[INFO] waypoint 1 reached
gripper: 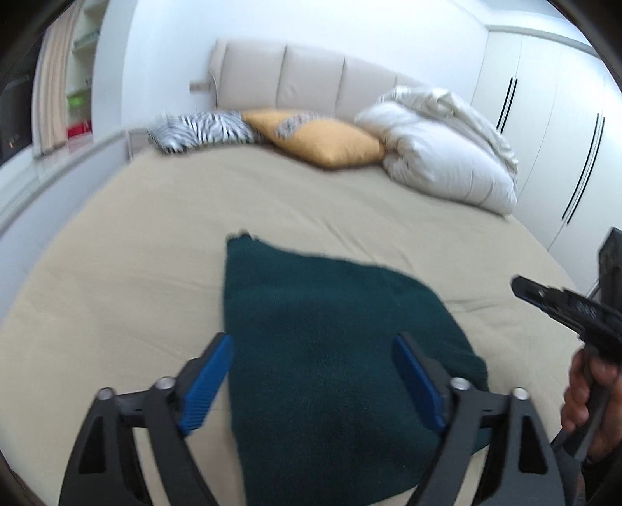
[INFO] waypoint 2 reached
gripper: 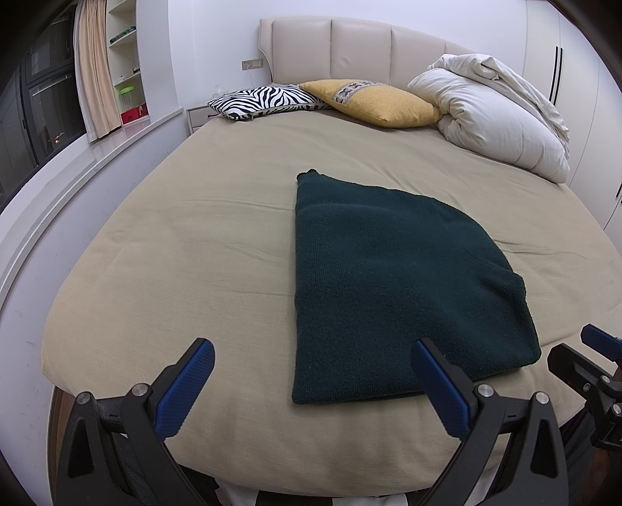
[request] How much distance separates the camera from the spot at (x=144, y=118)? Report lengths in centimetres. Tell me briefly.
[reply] 140.8 centimeters from the camera.
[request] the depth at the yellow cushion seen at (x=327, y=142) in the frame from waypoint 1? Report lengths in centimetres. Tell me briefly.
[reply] Estimated at 59.3 centimeters.
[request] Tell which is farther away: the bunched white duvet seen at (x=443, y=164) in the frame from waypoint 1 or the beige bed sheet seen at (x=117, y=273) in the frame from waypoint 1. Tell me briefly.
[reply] Farther: the bunched white duvet
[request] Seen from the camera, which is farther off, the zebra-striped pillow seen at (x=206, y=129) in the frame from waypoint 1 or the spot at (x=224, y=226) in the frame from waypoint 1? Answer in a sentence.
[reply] It would be the zebra-striped pillow seen at (x=206, y=129) in the frame from waypoint 1.
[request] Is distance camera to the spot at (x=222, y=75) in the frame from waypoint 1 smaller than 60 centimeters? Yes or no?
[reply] no
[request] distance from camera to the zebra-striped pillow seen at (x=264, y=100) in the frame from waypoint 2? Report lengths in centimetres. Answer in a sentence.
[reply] The zebra-striped pillow seen at (x=264, y=100) in the frame from waypoint 2 sits about 63.6 centimeters away.
